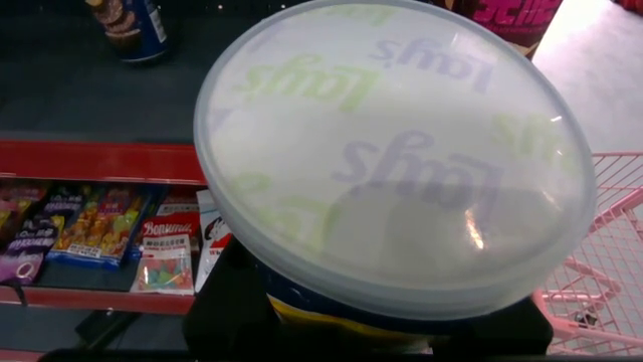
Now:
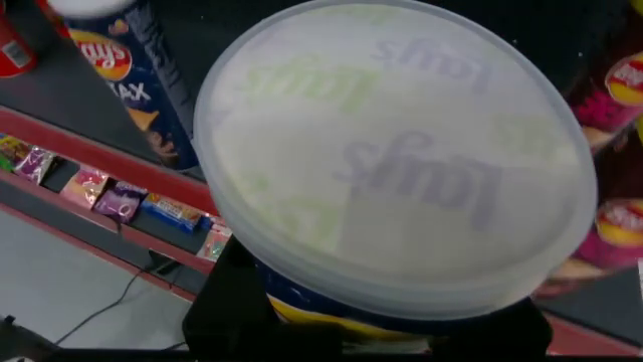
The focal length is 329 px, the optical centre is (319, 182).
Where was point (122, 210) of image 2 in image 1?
[21, 272]
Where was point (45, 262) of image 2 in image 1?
out of view
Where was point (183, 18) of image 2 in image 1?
[50, 16]
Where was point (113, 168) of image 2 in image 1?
out of view
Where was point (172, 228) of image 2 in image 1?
[92, 271]
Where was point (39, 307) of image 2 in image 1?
out of view
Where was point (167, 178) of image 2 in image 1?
[47, 143]
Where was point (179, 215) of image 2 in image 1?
[98, 254]
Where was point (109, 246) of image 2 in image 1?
[16, 341]
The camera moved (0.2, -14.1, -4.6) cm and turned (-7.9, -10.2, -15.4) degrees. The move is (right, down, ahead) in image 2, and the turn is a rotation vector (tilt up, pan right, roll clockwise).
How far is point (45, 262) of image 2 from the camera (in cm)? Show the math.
In image 1: out of view, so can't triangulate
Estimated depth ≈ 123.7 cm
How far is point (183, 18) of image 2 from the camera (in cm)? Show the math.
In image 1: (50, 16)
Lens distortion: small
With the camera's turn undone = (50, 16) rotated by (7.9, 10.2, 15.4) degrees = (172, -81)
Parallax in y = -81 - 18 = -99 px
Pixels from centre = -81 - 182 = -263 px
Depth = (focal length * move down - pixels from centre * move ahead) / parallax = (329 * (-14.1) - (-263) * (-4.6)) / (-99) = (-4638.9 - 1209.8) / (-99) = -5848.7 / (-99) = 59.1 cm
